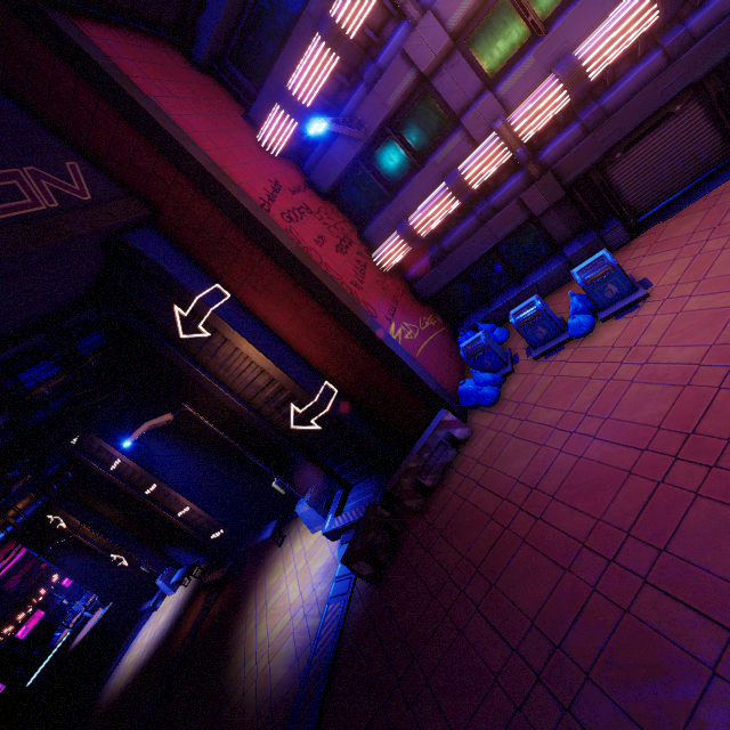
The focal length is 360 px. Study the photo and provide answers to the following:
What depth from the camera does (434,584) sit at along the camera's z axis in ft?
22.6

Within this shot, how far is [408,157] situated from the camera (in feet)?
35.7

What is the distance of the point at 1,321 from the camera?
7301mm

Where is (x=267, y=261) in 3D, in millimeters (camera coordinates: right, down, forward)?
(-2367, -2506, 8859)

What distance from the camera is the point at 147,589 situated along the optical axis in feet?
78.1

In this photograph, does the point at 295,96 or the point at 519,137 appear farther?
the point at 295,96

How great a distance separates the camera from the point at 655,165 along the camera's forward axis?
9.48 m

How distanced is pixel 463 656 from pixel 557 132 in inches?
462

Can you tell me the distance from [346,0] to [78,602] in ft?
183

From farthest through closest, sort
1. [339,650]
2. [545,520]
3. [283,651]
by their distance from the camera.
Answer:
1. [283,651]
2. [339,650]
3. [545,520]

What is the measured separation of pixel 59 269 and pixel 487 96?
34.5 ft

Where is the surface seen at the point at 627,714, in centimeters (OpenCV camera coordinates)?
(276, 367, 383)

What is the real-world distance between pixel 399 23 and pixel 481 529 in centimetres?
1190

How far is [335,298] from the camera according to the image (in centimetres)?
872

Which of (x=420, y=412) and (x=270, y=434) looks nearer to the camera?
(x=420, y=412)

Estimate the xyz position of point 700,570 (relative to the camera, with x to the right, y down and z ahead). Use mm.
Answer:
(3861, 2366, 4195)

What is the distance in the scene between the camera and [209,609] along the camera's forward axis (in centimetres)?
1384

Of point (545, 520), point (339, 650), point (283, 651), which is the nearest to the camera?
point (545, 520)

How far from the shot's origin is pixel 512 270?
1164 cm

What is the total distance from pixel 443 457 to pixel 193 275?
7.66 metres

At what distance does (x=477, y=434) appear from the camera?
30.0 feet

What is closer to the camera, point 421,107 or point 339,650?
point 339,650

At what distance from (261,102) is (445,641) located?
1347cm
